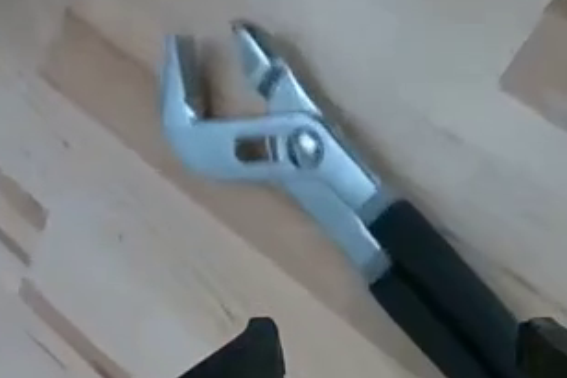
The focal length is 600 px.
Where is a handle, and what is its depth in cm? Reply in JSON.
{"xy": [444, 308], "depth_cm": 17.5}
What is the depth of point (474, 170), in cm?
17.8
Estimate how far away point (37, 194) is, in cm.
24.4
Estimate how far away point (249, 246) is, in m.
0.209
